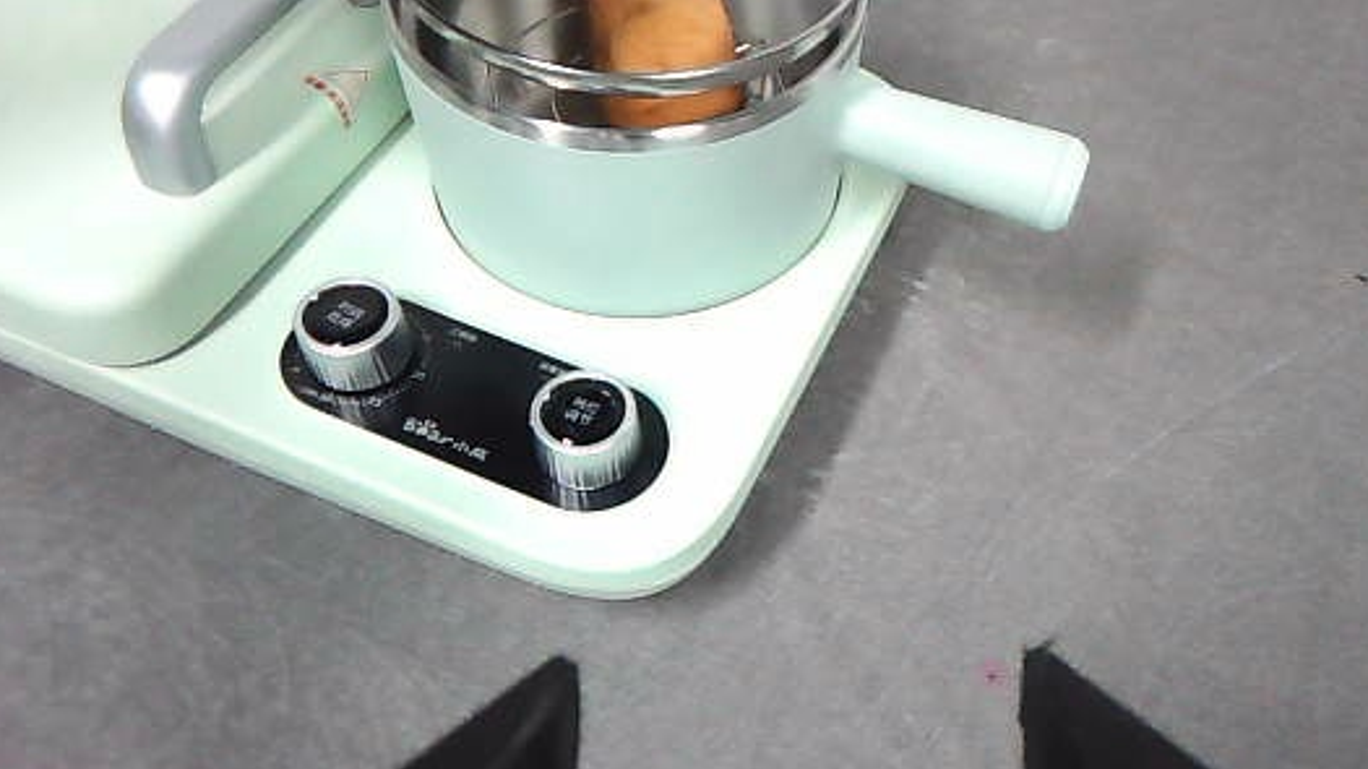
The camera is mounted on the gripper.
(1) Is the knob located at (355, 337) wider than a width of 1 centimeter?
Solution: Yes.
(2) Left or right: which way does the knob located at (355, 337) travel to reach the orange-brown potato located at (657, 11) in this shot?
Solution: Right.
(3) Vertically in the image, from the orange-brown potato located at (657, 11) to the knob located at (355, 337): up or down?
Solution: Down.
